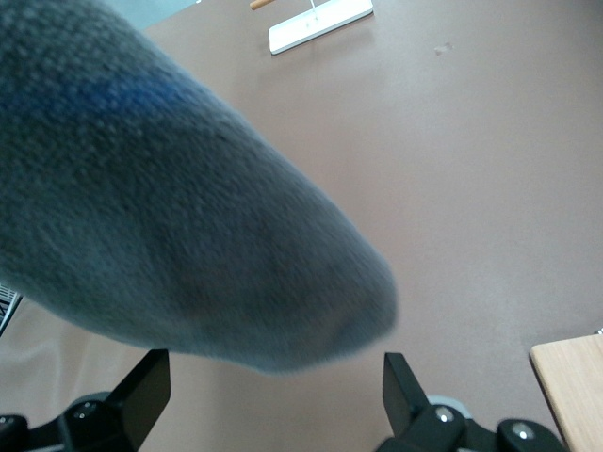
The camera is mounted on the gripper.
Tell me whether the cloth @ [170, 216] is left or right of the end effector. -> I'm going with left.
